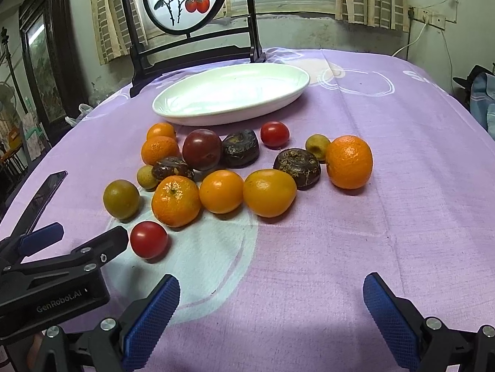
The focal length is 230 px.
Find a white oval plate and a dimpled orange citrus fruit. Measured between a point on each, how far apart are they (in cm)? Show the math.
White oval plate: pixel (226, 94), depth: about 35.5 cm
Dimpled orange citrus fruit: pixel (175, 200), depth: about 16.7 cm
Difference in the image plane: about 19.4 cm
Depth difference = 35.5 - 16.7 = 18.8 cm
Total distance = sqrt(difference in the image plane^2 + depth difference^2) = sqrt(19.4^2 + 18.8^2) = 27.0 cm
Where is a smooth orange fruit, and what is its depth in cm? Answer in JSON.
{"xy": [348, 156], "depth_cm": 17.1}
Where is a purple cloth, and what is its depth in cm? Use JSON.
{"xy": [290, 358], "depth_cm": 11.3}
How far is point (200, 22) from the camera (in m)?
0.38
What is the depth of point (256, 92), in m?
0.35
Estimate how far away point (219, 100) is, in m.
0.34
